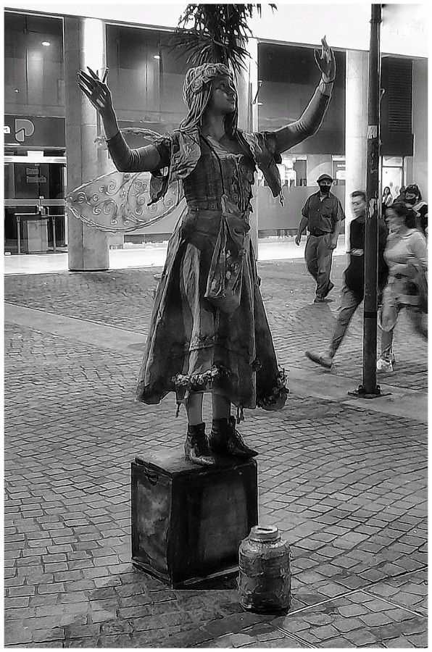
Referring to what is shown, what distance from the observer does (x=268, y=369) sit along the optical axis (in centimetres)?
469

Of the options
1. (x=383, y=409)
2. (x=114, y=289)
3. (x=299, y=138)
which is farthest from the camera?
(x=114, y=289)

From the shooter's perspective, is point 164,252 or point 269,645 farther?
point 164,252

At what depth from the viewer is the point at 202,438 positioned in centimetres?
461

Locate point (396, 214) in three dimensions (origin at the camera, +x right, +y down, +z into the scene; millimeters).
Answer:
(1930, -1200, 9484)

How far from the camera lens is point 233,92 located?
4.50m

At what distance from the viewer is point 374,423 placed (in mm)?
7844

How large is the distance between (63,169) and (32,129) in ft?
5.34

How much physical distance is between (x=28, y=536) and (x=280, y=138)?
2.75 m

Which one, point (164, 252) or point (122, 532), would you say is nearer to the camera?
point (122, 532)

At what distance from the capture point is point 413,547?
5078 millimetres

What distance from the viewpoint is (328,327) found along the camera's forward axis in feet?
44.0

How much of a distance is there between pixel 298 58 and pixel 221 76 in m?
27.9

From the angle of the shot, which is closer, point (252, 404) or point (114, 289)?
point (252, 404)

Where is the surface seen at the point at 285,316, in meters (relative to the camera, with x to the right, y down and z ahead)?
(1.15, -0.16, 14.51)

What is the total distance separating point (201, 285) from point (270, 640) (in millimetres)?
1690

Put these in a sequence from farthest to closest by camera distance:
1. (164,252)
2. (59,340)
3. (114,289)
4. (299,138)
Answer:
(164,252), (114,289), (59,340), (299,138)

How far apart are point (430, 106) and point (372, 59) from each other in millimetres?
3607

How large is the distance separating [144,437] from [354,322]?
24.4 ft

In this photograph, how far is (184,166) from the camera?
4.35 m

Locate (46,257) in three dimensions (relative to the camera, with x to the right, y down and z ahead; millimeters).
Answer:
(-5192, -2092, 27031)

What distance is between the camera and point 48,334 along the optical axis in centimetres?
1272

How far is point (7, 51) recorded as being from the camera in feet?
87.4
